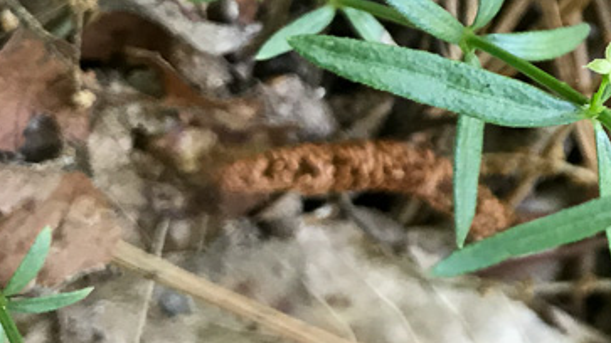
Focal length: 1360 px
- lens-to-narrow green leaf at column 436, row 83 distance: 9 cm
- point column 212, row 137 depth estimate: 13 cm
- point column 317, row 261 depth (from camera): 13 cm
